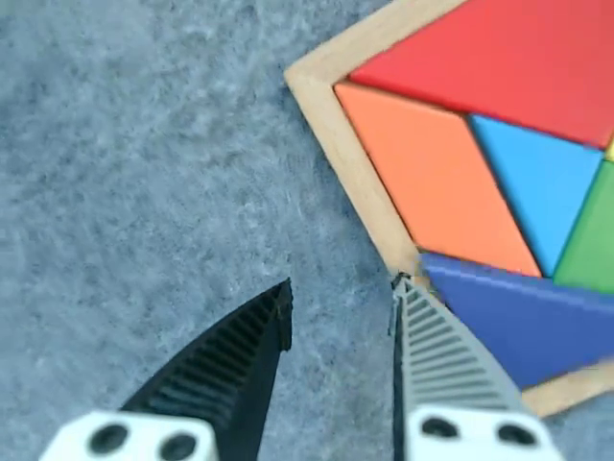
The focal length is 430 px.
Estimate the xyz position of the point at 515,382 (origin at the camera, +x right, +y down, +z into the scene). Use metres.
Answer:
(0.062, 0.045, 0.130)

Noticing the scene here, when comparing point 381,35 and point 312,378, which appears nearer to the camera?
point 381,35

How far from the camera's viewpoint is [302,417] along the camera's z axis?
5.82 inches

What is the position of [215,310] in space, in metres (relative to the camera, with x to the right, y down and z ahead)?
(-0.030, 0.026, 0.144)

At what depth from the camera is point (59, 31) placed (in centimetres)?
13.2

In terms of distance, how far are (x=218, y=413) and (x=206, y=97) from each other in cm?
9.1

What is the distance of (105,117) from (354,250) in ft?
0.289

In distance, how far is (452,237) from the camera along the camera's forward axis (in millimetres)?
125

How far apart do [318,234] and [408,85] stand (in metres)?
0.051

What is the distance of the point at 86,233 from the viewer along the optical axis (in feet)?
0.467

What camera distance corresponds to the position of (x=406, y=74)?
0.388ft

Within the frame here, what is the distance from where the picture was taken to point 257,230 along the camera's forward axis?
0.138 metres

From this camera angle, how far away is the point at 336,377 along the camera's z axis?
0.475 ft

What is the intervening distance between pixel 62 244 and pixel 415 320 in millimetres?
115

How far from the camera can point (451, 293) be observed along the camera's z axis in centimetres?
12.3

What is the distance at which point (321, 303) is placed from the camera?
0.462ft

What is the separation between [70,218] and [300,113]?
0.082 m

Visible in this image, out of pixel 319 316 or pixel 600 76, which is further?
pixel 319 316

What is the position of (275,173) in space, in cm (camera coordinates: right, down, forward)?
(-1.0, -1.9, 13.5)

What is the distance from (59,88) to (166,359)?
93 mm

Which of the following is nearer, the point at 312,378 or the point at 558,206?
the point at 558,206
